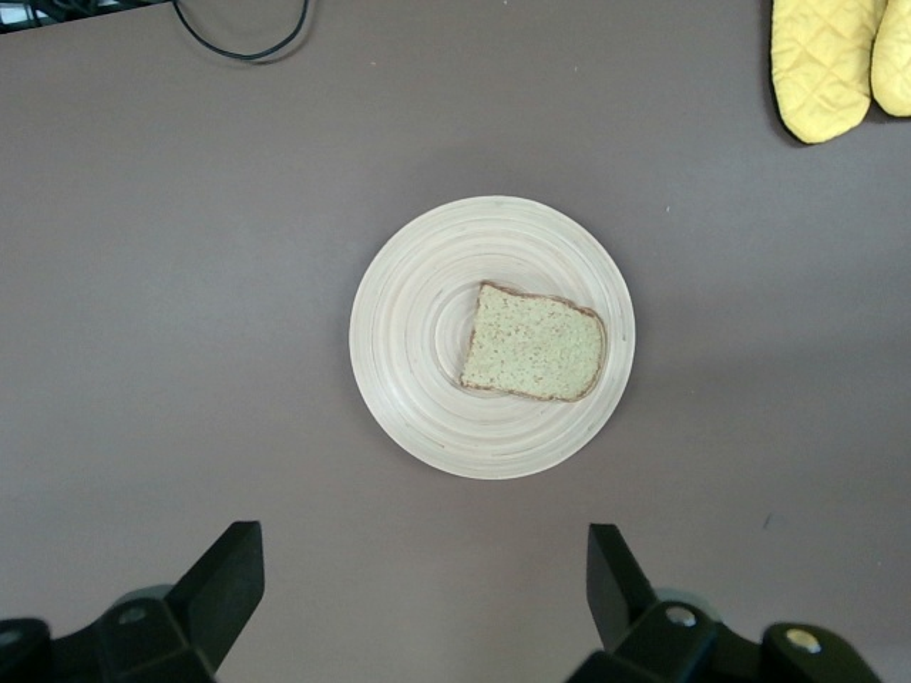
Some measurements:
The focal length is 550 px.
> Does the toast seen at 531,345 lie closer than 0.2 m to the tips of the claw?
No
